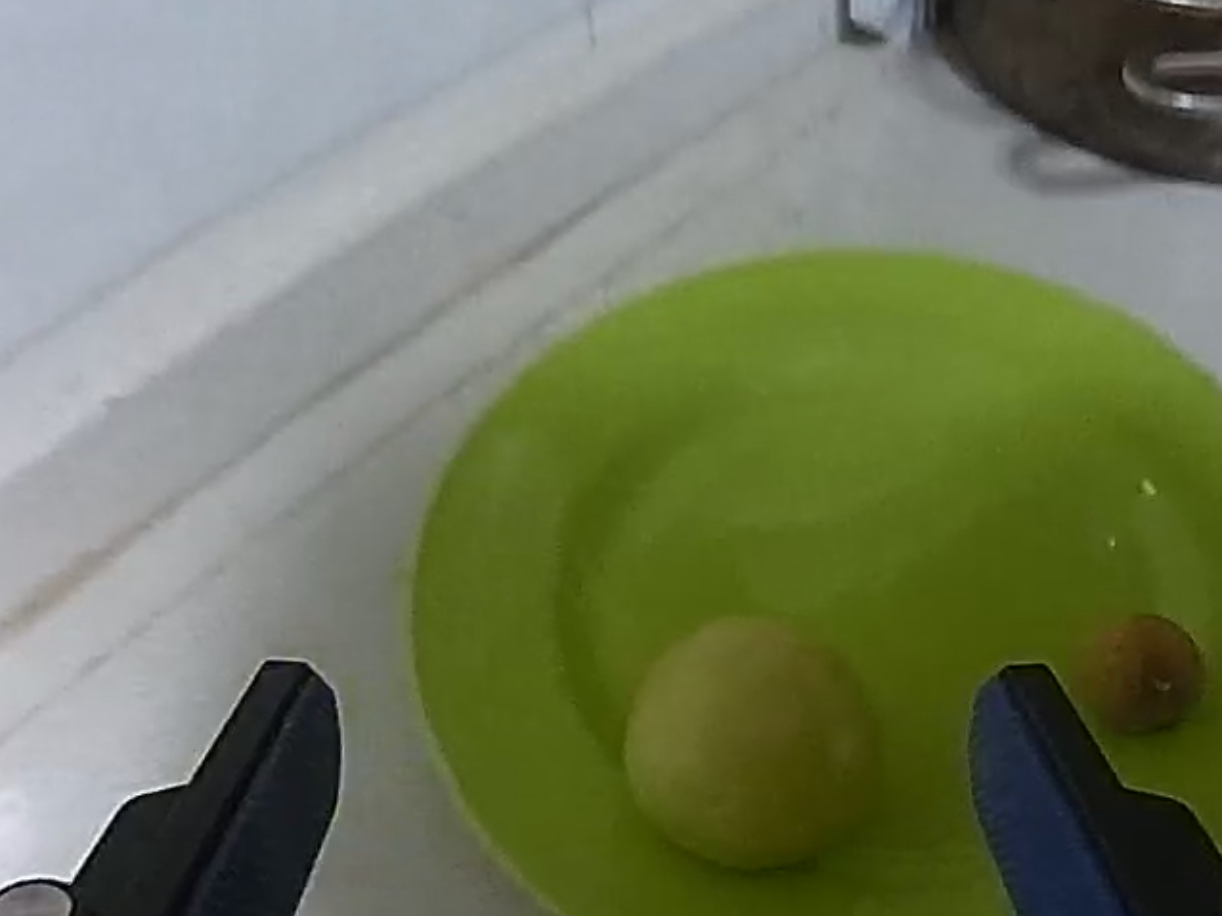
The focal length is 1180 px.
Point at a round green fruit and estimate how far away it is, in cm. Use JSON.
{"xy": [748, 742], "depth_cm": 20.8}
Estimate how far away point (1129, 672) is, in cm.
23.1
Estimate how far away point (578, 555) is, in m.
0.29
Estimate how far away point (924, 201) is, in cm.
39.7
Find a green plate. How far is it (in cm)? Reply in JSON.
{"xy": [859, 423], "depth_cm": 31.7}
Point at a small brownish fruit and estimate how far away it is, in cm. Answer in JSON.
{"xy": [1140, 672], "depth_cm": 23.0}
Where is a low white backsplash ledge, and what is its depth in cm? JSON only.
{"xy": [92, 385], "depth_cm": 28.5}
